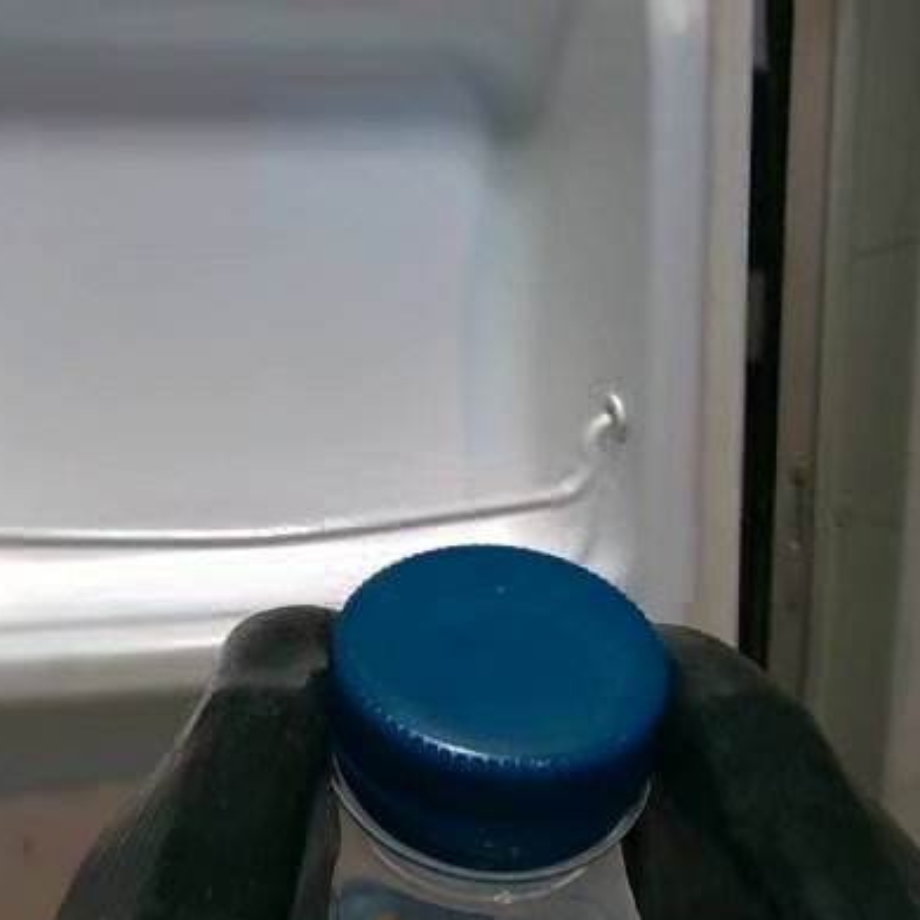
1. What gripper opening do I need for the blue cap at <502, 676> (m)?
0.026 m.
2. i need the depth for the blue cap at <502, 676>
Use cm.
7.8 cm.
